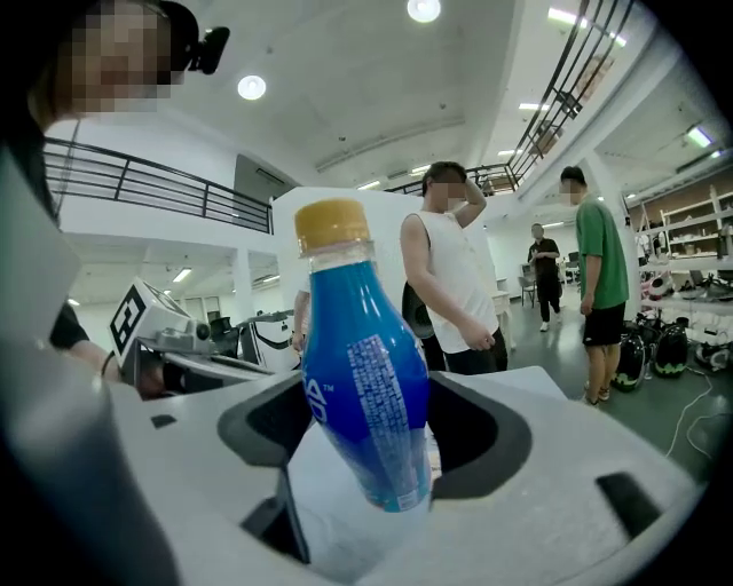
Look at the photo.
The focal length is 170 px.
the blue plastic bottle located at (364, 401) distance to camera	0.06 m
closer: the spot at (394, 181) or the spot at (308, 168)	the spot at (308, 168)
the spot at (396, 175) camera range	6.67 m
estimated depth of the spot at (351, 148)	5.15 m
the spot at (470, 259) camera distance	0.73 m
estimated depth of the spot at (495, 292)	2.16 m
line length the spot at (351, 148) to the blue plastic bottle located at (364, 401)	7.15 m
